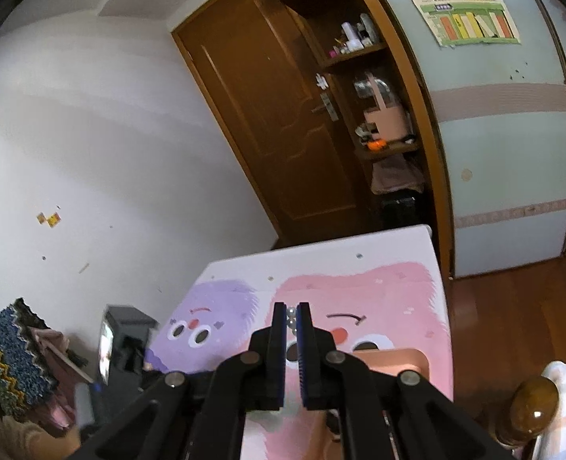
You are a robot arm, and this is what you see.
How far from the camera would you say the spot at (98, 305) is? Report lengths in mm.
That's 795mm.
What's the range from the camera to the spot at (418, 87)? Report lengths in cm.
Estimated at 62.5cm.
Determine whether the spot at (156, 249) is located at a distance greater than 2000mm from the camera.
nope
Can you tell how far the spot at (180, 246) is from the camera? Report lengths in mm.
Looks like 1264mm.
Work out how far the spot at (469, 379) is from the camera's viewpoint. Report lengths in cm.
Estimated at 58.3cm.
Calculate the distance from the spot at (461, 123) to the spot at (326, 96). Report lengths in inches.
I get 35.7in.
